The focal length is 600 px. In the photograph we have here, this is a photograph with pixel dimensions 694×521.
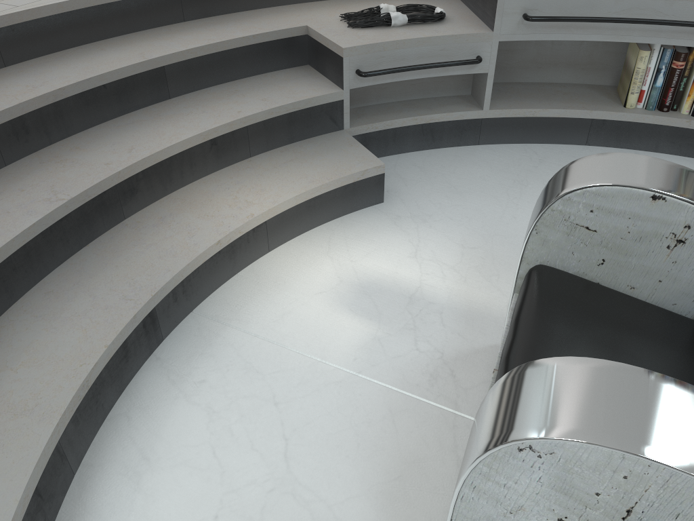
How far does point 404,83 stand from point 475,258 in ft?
3.41

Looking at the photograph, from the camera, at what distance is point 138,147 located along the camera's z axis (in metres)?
2.05

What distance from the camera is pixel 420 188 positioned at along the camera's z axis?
8.17 ft

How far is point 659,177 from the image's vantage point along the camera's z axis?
1247 mm

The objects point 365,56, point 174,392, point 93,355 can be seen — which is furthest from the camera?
point 365,56

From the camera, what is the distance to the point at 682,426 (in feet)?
2.46

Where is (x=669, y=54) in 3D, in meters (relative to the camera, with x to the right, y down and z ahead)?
(1.37, -0.80, 2.55)

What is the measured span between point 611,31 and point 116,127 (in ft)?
6.61

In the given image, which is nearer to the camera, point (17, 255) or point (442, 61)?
point (17, 255)

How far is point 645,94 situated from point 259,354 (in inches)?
82.3

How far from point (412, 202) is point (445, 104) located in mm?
629

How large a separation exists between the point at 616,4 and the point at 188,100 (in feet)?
5.79

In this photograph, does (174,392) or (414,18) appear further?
(414,18)

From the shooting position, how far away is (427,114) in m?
2.68

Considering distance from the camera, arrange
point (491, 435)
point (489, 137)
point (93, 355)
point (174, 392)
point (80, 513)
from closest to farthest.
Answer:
point (491, 435)
point (80, 513)
point (93, 355)
point (174, 392)
point (489, 137)

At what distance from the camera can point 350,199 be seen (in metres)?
2.31

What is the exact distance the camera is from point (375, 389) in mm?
1634

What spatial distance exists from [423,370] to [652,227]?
721 mm

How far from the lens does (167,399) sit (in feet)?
5.28

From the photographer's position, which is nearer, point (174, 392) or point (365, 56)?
point (174, 392)

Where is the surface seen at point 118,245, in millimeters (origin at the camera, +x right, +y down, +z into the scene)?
(-717, 11, 1884)

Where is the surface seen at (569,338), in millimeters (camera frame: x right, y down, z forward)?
(439, 190, 1185)

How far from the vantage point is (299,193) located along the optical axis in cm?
213
